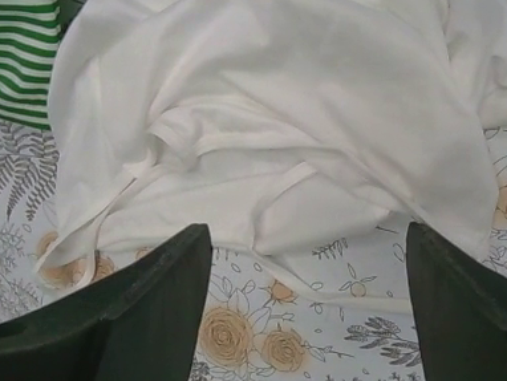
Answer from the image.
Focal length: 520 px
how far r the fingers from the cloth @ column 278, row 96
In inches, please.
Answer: 6.1 in.
